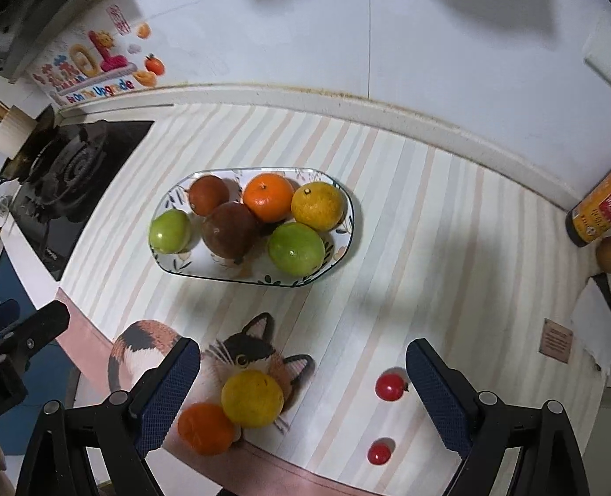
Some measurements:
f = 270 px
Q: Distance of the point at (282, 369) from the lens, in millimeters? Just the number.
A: 278
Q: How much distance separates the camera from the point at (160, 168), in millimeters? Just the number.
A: 425
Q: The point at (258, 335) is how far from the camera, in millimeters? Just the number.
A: 295
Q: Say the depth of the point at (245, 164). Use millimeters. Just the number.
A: 397
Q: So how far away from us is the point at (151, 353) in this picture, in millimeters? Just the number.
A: 299
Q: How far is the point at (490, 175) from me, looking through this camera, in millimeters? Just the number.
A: 343
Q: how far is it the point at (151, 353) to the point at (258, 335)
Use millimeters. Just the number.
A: 156
